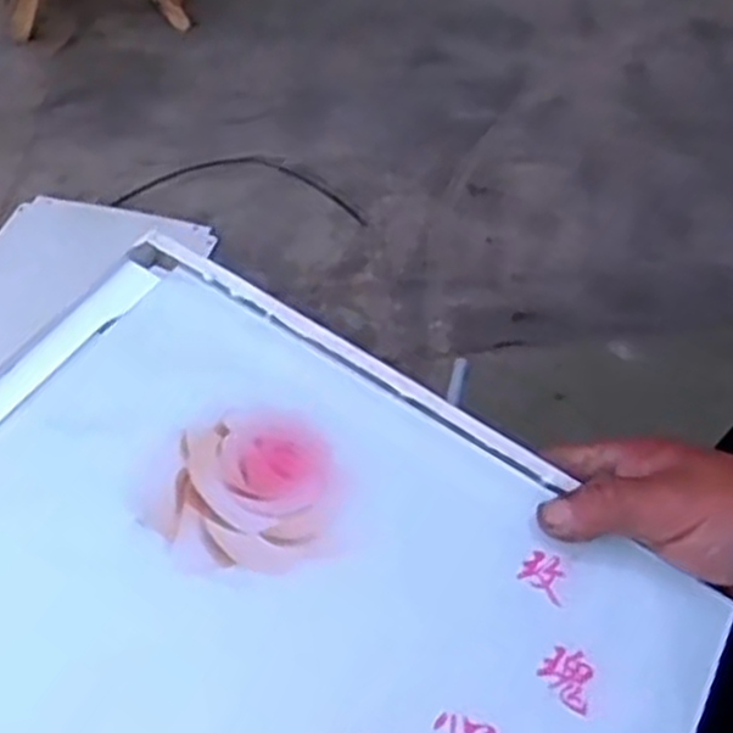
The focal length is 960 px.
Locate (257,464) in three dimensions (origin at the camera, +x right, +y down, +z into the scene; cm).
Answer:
(-4.5, 4.0, 40.9)

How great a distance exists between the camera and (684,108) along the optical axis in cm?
144.1

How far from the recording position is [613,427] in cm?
109.1

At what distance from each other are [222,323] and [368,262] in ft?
3.032

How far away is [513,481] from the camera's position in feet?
1.378

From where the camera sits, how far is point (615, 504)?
39.8cm

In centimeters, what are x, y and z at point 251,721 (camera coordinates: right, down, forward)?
(-4.0, 12.4, 35.6)

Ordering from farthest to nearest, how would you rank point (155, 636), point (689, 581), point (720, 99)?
point (720, 99)
point (689, 581)
point (155, 636)

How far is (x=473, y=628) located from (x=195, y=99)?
132.9 cm

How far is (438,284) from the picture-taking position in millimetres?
1244

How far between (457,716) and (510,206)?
41.47 inches

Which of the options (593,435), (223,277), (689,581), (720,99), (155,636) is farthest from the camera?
(720,99)

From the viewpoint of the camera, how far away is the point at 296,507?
1.316ft

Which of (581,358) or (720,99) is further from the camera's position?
(720,99)

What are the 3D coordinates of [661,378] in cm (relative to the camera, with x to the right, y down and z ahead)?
(34.2, 1.3, 110.4)

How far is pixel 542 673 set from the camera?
38.1 centimetres

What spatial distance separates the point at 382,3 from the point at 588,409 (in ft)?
3.234

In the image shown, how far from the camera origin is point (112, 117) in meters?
1.494

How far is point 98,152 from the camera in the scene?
1.433 meters

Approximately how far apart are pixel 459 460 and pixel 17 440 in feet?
0.599

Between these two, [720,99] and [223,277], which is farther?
[720,99]

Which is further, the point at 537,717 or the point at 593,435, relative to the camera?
the point at 593,435

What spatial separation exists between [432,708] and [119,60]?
1.443 metres
